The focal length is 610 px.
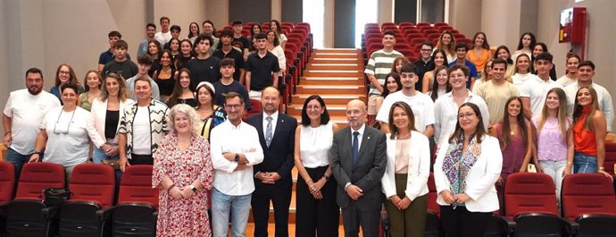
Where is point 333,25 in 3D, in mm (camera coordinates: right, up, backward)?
(780, 2846, -18797)

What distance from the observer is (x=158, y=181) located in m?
4.36

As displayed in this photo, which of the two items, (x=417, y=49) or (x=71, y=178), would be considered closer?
(x=71, y=178)

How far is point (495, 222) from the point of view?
473cm

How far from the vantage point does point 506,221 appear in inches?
183

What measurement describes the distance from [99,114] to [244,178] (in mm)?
1598

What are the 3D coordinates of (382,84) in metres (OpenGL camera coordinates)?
(0.84, 0.38, -6.93)

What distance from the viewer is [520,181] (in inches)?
195

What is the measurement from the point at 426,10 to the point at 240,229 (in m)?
15.7

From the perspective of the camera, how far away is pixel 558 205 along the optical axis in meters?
5.11

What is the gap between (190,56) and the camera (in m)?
7.56

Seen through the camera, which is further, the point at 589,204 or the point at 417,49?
the point at 417,49

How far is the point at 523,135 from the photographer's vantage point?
16.8ft

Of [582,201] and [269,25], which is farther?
[269,25]

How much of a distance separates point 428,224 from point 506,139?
3.31ft

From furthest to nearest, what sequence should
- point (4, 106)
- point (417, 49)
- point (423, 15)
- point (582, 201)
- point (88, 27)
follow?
point (423, 15) → point (417, 49) → point (88, 27) → point (4, 106) → point (582, 201)

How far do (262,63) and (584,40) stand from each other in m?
4.35

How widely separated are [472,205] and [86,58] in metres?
6.67

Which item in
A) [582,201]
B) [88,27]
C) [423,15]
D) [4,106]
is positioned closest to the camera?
[582,201]

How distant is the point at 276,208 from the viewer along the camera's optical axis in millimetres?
4777

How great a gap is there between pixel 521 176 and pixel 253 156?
7.16 feet

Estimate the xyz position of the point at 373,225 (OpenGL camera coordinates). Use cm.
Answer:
(48, -79, -450)

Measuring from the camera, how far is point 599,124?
5.17 meters
